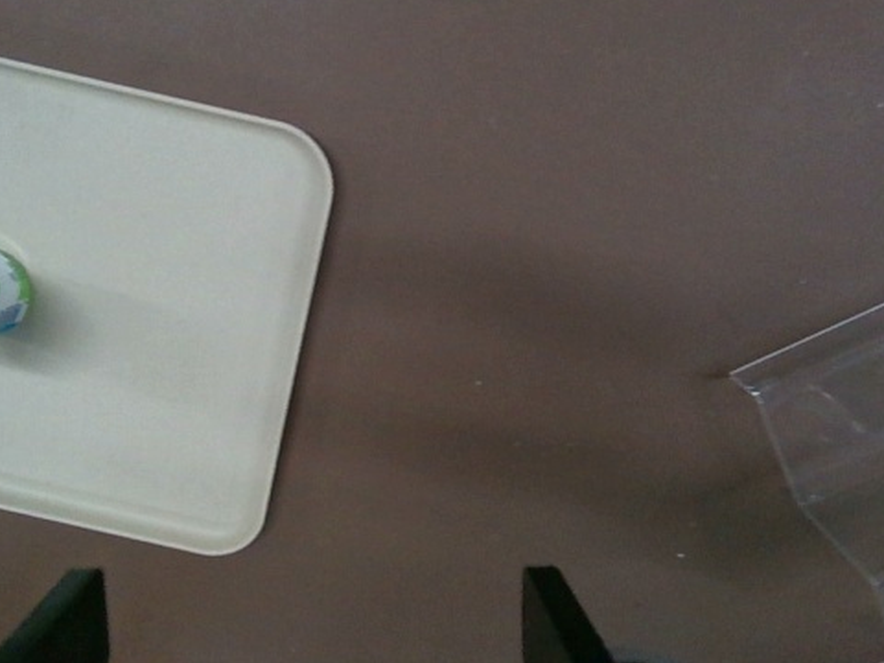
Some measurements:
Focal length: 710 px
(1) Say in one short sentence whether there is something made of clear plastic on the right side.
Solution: Yes, there is a clear plastic object on the right side.
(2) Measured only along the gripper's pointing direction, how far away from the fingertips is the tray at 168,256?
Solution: 0.254 m
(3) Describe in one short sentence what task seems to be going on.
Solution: A gripper seems to be moving over a table to handle or sort small items.
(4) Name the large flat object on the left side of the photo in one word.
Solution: Tray
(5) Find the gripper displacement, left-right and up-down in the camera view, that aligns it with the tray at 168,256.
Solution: 0.101 m to the left, 0.062 m up
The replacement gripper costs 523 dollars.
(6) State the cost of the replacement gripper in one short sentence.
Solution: The replacement gripper costs 523 dollars.
